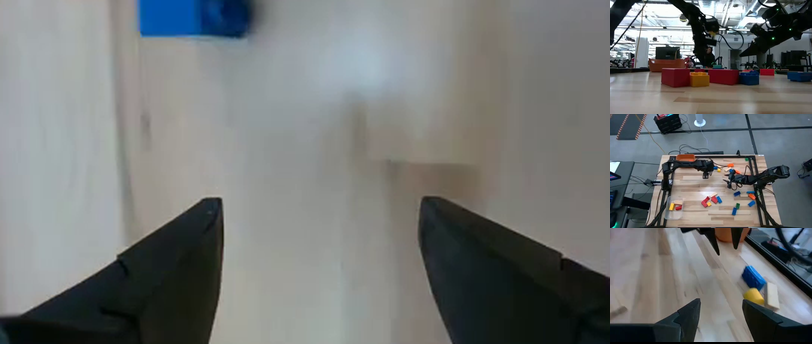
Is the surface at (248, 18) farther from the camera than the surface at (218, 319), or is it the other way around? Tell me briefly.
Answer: The surface at (218, 319) sits farther back.
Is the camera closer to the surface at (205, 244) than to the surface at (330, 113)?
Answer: yes
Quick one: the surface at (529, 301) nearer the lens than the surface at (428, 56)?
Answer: yes
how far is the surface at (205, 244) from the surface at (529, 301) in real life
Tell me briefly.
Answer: Approximately 5.2 cm.
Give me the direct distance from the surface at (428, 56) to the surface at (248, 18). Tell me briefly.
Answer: Just about 5.7 cm.
